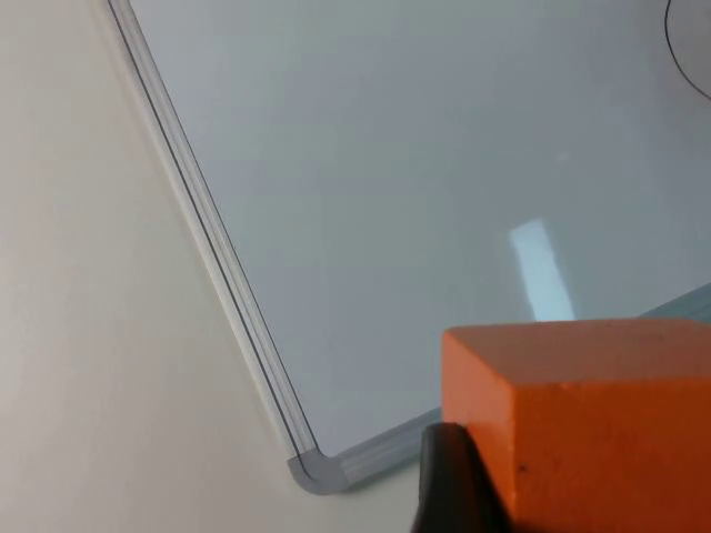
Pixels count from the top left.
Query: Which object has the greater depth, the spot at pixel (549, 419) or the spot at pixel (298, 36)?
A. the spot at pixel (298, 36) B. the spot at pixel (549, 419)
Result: A
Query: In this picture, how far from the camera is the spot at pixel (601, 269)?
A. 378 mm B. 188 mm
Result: A
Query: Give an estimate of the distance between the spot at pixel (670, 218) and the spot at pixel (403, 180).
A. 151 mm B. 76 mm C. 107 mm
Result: A
